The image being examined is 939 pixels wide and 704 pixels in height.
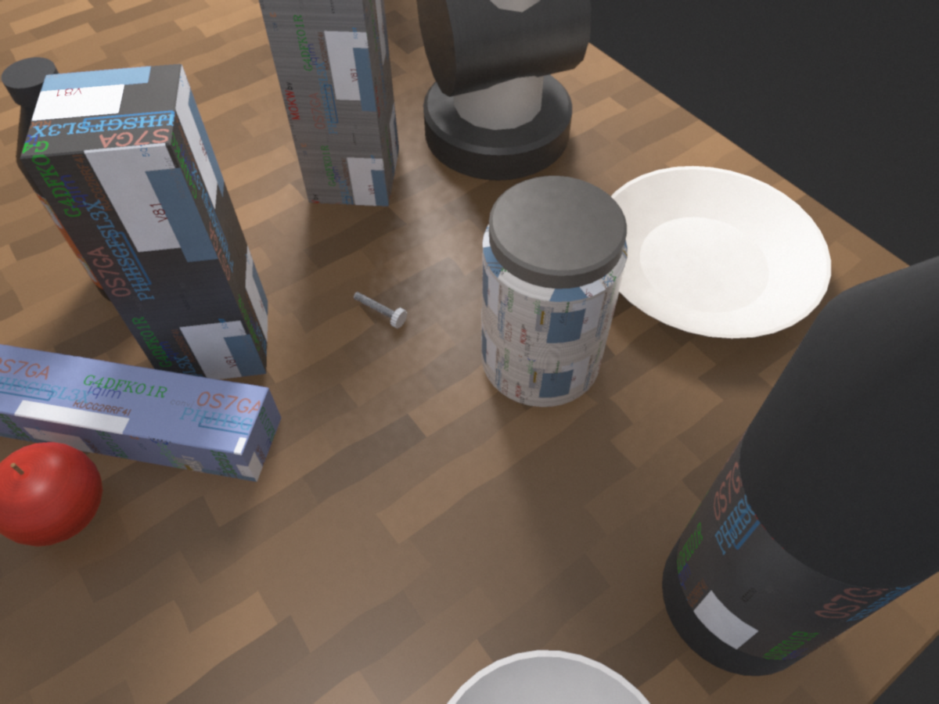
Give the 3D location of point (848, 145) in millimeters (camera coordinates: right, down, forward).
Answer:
(934, -508, 1824)

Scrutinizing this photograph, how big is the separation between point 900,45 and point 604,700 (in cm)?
227.6

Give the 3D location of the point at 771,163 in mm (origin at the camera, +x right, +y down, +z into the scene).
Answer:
(729, -457, 1789)

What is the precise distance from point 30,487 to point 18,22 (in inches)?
23.62

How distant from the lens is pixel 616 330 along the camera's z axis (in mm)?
542

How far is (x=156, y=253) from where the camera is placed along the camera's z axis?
412 millimetres

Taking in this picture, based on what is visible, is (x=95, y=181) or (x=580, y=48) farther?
(x=580, y=48)

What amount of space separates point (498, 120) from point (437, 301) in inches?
6.66

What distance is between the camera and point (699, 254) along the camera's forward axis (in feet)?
1.898

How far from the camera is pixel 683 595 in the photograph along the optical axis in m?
0.394

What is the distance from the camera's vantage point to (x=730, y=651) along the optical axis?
383 mm

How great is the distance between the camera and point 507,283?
1.353 ft

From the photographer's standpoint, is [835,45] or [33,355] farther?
[835,45]

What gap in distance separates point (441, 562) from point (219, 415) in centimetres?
16.3

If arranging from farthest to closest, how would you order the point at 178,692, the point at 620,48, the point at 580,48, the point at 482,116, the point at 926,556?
the point at 620,48 → the point at 482,116 → the point at 580,48 → the point at 178,692 → the point at 926,556

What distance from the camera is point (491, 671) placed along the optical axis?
0.373 meters

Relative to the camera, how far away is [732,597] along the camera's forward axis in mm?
343
